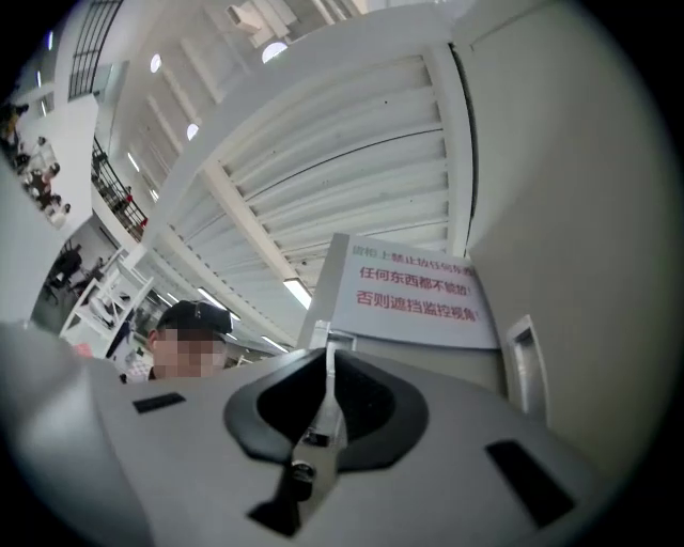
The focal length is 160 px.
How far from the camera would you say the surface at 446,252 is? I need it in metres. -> Approx. 1.40 m.
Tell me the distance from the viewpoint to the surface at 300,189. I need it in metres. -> Approx. 1.29 m.
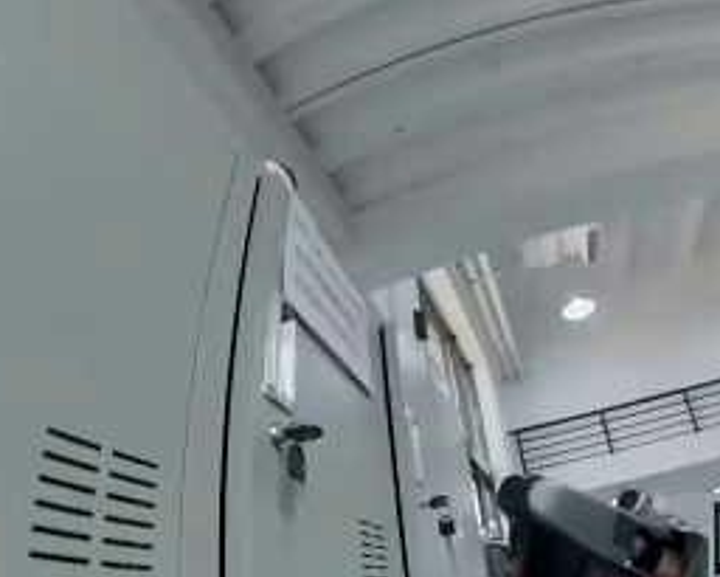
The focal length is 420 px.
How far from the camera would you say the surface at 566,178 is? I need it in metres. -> Approx. 1.46 m.
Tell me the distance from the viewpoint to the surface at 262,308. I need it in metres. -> Approx. 0.36 m.
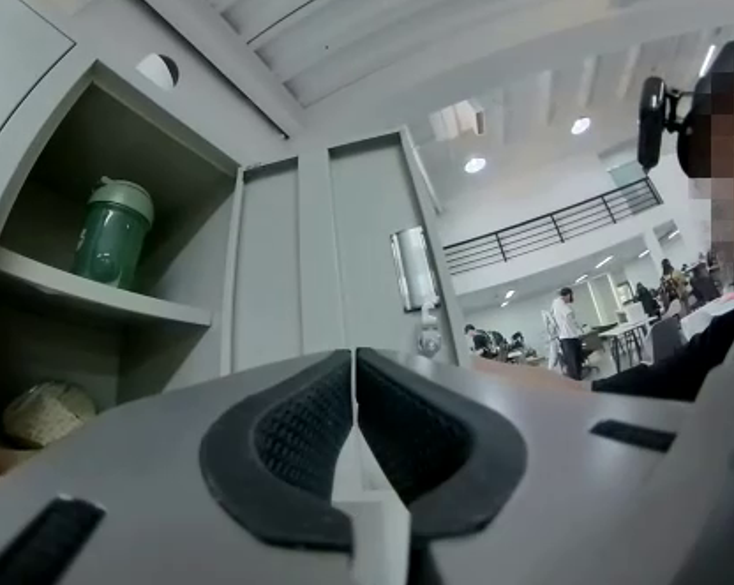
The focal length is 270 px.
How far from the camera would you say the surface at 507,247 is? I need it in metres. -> Approx. 5.83 m.
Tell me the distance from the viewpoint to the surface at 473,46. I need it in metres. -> Approx. 0.86 m.
